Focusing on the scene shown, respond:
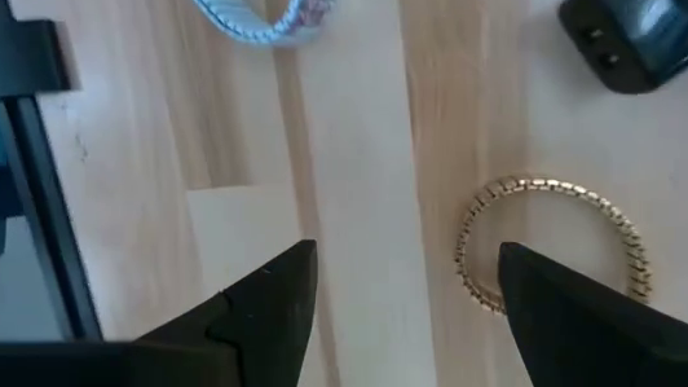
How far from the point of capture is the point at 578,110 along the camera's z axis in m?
0.13

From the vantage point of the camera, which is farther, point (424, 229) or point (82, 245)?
point (82, 245)

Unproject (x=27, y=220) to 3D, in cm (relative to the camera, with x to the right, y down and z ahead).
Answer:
(-13.3, 1.1, 18.4)

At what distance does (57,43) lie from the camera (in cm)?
16.0

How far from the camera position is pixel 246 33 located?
126 mm

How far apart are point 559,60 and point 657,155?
44mm

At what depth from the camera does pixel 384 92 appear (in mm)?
139

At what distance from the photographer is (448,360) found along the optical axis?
159mm

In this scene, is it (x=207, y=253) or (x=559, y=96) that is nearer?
(x=559, y=96)

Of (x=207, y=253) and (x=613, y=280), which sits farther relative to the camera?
(x=207, y=253)

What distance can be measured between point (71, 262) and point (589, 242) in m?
0.20

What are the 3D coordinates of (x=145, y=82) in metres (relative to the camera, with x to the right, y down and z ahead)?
(-0.072, -0.041, 0.158)

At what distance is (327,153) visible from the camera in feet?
0.49

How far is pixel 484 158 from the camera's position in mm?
138

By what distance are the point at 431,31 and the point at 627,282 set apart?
4.21 inches

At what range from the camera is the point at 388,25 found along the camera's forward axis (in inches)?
5.28

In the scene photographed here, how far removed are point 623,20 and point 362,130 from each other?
0.08 m

